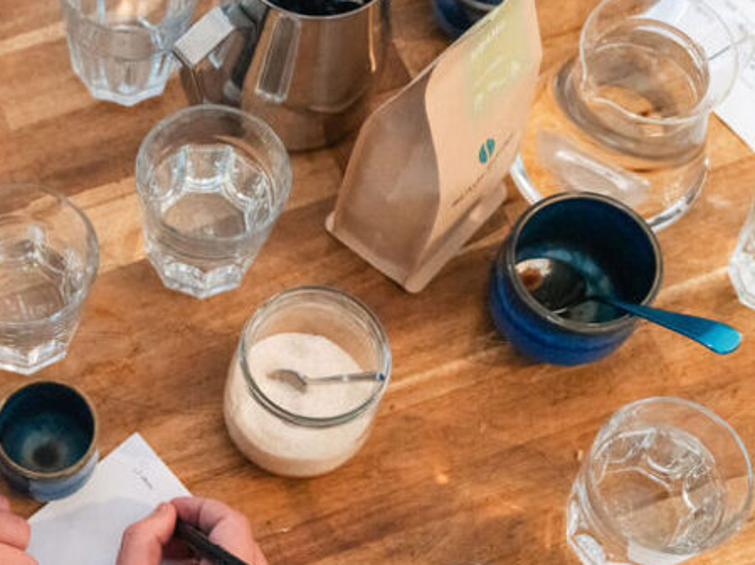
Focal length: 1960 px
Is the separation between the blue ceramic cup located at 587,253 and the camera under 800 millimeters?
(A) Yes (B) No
B
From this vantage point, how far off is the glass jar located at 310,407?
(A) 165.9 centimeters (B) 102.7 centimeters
B
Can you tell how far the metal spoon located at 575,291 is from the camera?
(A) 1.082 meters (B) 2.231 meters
A
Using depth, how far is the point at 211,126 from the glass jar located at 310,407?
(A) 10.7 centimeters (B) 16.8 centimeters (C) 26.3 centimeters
B
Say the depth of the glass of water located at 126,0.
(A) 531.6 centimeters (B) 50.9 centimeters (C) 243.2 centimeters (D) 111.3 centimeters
D
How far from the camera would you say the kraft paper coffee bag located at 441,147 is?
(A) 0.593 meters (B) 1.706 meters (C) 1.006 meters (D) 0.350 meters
C
